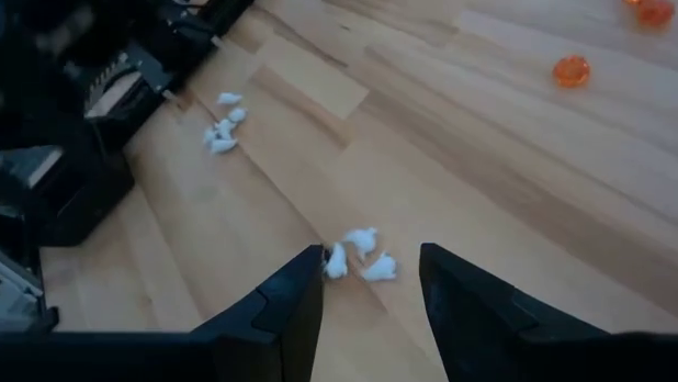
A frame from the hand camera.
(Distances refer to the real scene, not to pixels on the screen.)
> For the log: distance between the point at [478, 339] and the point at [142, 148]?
55.1 cm
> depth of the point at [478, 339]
7.0 cm
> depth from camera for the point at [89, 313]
41.4 cm
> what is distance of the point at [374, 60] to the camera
37.4 cm
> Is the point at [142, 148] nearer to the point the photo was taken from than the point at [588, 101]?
No
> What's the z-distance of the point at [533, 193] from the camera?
24.8 cm
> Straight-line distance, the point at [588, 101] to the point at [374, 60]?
19.9 cm
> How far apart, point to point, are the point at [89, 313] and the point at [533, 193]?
48.2 cm
